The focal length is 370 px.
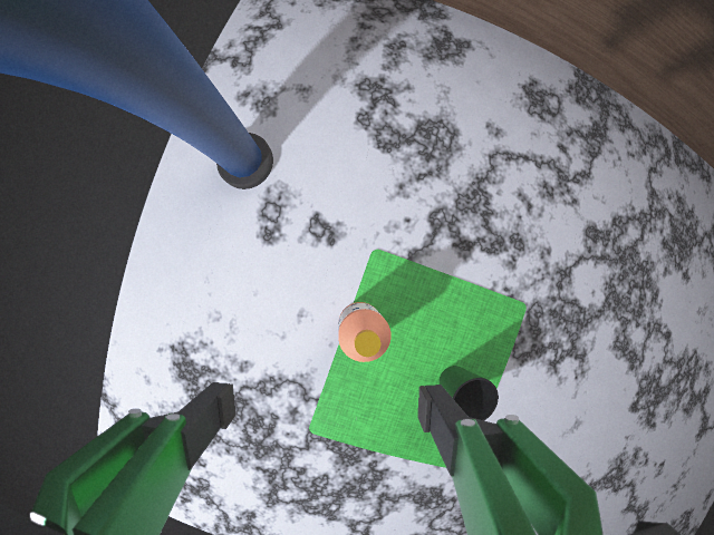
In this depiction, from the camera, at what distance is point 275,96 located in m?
0.564

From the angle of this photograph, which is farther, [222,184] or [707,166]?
[707,166]

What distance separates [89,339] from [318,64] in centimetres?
129.2

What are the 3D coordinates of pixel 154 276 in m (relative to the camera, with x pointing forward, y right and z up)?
(0.556, -0.339, -0.016)

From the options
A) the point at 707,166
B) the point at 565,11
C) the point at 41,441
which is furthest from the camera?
the point at 41,441

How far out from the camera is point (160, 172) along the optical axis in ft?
1.821

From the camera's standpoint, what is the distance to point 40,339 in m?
1.137

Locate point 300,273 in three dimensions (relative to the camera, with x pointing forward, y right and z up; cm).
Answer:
(56.8, -8.7, -0.9)

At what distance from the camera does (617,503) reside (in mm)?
605

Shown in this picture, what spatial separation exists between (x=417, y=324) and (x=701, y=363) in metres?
0.778

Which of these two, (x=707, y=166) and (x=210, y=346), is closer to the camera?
(x=210, y=346)

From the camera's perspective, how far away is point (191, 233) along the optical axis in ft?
1.833

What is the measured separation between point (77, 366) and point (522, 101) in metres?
1.682

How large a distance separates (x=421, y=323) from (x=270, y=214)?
11.55 inches

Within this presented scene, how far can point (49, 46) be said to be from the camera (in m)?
0.074

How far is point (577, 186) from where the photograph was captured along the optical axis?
59.2 cm

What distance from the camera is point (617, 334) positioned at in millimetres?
598
